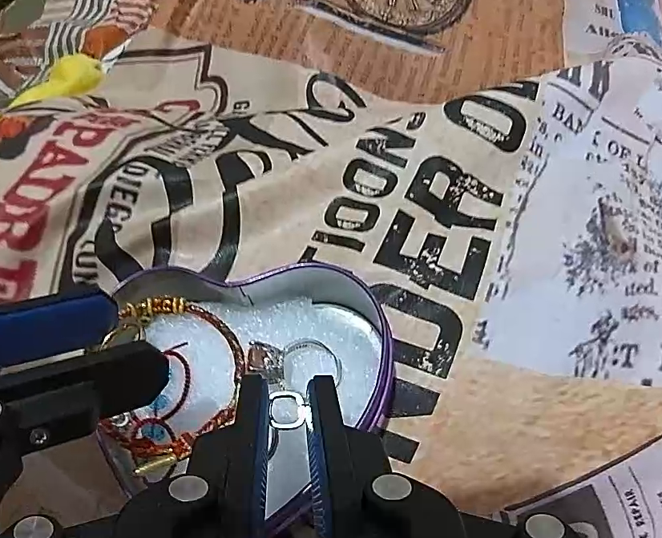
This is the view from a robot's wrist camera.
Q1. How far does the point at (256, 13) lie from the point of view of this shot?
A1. ~35.4 cm

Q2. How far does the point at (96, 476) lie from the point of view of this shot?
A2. ~15.3 cm

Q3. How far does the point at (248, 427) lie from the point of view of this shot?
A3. ~9.7 cm

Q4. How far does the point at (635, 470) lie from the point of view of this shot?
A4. ~11.4 cm

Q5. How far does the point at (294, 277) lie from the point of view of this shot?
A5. ~16.1 cm

